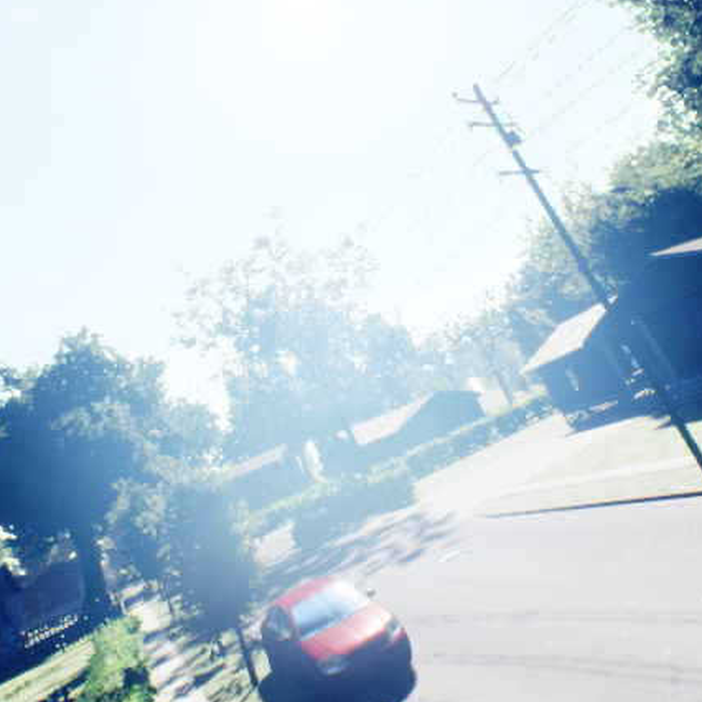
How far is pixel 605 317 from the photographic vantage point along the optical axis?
27.1 m

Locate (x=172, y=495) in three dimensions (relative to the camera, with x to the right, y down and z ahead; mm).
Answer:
(-4402, 3407, 13202)

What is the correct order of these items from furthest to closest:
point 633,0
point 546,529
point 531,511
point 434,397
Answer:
point 434,397
point 633,0
point 531,511
point 546,529

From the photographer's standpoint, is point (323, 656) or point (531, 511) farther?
point (531, 511)

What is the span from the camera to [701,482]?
13637mm

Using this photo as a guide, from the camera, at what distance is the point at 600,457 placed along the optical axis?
73.9 feet

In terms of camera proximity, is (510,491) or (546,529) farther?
(510,491)

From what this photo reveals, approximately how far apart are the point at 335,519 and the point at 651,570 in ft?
88.9

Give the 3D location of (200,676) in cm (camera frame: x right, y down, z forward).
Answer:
(-424, 884, 1568)

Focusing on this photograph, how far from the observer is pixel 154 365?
68.8 meters

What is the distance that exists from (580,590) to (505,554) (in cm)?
441

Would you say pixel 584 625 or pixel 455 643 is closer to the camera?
pixel 584 625

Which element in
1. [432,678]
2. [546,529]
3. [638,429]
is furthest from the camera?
[638,429]

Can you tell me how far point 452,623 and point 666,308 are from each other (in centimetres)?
2511

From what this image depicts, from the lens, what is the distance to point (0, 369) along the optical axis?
175 ft

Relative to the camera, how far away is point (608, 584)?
10.5m

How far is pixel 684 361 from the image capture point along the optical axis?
30.2 meters

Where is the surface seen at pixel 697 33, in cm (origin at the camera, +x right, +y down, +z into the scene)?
(2677, -2472, 3925)

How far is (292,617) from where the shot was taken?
454 inches

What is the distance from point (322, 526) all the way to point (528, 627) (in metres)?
26.2

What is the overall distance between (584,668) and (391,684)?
367 centimetres

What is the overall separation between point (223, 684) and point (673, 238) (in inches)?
2276

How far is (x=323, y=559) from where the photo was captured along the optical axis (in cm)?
2684
